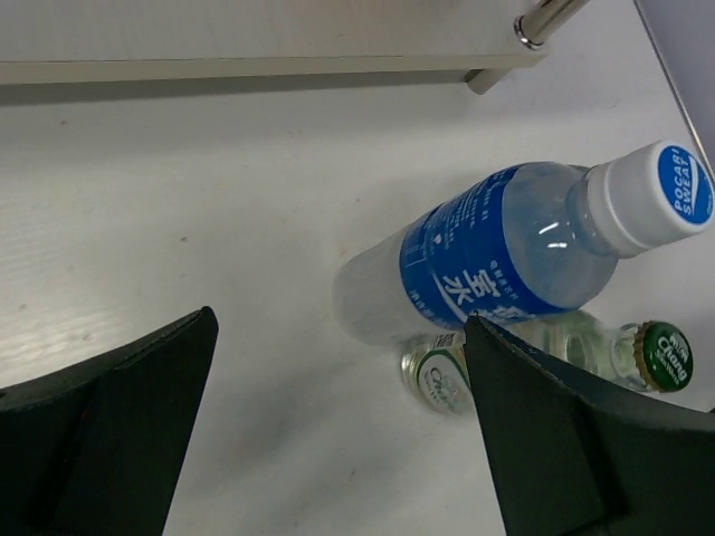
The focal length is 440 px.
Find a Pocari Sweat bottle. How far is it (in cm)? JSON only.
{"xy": [525, 246], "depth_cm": 15.0}
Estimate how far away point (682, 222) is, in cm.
12.1
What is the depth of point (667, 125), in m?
0.513
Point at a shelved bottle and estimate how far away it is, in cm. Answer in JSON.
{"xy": [646, 357], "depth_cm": 16.3}
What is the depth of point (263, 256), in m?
0.281
